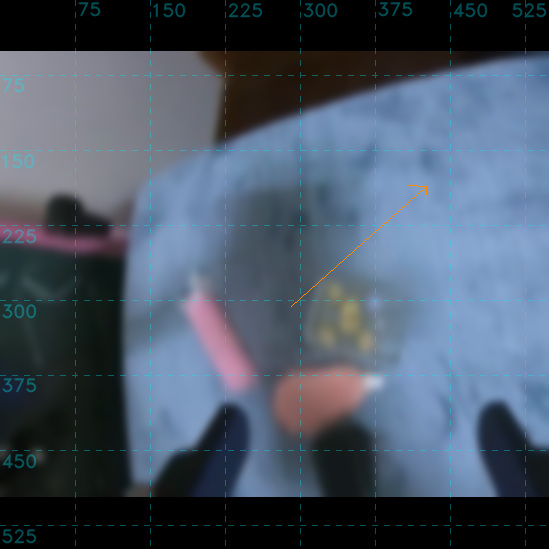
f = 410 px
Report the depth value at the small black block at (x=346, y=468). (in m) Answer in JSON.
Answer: {"estimate_m": 0.231}
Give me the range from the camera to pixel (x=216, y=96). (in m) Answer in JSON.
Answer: {"estimate_m": 1.303}
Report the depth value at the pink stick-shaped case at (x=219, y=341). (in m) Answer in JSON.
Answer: {"estimate_m": 0.307}
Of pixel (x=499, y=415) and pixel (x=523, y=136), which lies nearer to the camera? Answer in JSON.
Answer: {"estimate": "pixel (x=499, y=415)"}
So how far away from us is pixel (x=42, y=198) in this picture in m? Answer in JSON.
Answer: {"estimate_m": 0.740}
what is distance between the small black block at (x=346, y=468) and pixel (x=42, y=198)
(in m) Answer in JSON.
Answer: {"estimate_m": 0.780}
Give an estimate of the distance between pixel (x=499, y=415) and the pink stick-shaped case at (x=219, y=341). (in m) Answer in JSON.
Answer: {"estimate_m": 0.240}
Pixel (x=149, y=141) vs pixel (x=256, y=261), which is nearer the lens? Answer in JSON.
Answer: {"estimate": "pixel (x=256, y=261)"}
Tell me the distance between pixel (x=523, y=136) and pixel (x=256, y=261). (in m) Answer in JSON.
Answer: {"estimate_m": 0.226}
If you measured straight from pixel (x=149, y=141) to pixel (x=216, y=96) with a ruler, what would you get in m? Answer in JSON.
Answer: {"estimate_m": 0.390}
